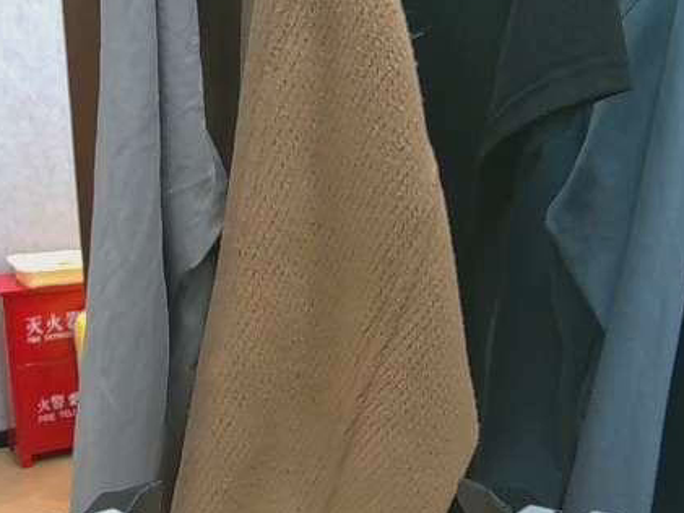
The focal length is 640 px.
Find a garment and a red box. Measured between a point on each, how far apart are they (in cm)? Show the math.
Garment: pixel (332, 431), depth ≈ 33.2 cm
Red box: pixel (39, 317), depth ≈ 188.9 cm
Offset in the image plane ≈ 74.5 cm
Depth offset = 188.9 − 33.2 = 155.7 cm
Straight-line distance = √(offset in the image plane² + depth offset²) = √(74.5² + 155.7²) = 172.6 cm
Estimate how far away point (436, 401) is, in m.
0.327
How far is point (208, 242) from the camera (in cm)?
33.1
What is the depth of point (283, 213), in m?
0.284
